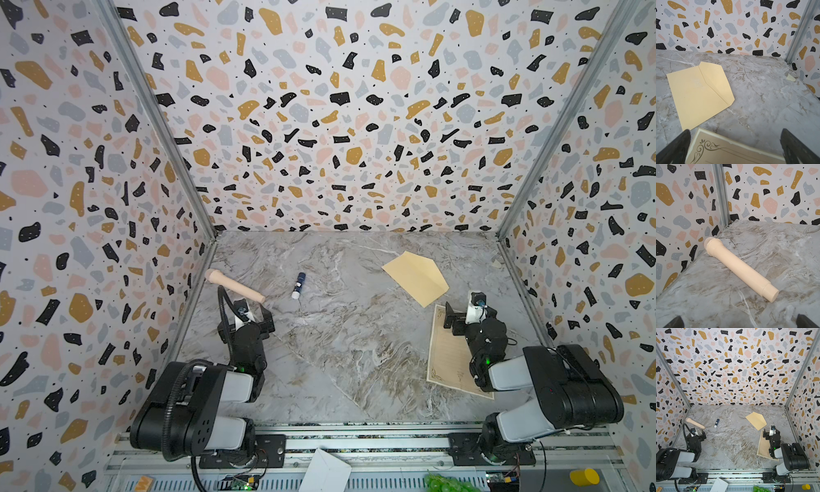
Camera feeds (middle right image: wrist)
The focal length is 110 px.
| the beige microphone-shaped cylinder at (740, 271) offset from the fingertips along pointing direction | 14 cm |
